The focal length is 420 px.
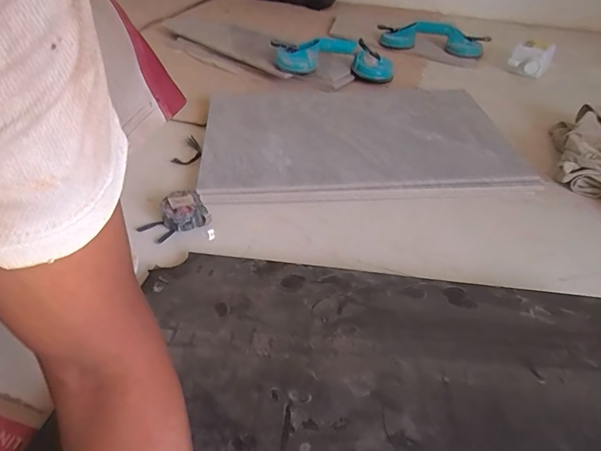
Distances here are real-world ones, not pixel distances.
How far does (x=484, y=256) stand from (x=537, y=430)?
0.282 m

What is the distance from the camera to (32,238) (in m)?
0.195

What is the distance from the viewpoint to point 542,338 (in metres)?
0.462

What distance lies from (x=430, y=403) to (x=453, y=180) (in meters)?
0.437

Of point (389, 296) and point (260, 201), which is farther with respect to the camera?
point (260, 201)

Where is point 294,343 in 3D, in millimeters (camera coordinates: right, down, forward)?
(-6, 134, 475)

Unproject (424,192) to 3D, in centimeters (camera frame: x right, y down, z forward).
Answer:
(21.7, -5.9, 73.5)

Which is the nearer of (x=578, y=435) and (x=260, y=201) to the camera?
(x=578, y=435)

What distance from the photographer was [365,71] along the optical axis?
111.0 cm

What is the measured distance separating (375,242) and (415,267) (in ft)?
0.256

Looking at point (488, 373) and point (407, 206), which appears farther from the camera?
point (407, 206)

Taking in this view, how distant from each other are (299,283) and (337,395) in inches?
6.51

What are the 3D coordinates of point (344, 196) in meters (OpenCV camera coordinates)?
(0.077, -0.051, 0.730)

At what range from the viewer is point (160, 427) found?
10.04 inches

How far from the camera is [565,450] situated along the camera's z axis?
0.372m

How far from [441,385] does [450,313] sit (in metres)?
0.101

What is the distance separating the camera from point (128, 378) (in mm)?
251

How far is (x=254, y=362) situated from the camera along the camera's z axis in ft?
1.496

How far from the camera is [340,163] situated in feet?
2.530

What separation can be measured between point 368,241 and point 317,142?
0.256 metres

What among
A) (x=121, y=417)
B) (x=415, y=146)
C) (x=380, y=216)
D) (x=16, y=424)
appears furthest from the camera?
(x=415, y=146)

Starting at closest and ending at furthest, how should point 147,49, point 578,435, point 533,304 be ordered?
point 147,49 → point 578,435 → point 533,304

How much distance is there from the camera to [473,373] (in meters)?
0.436
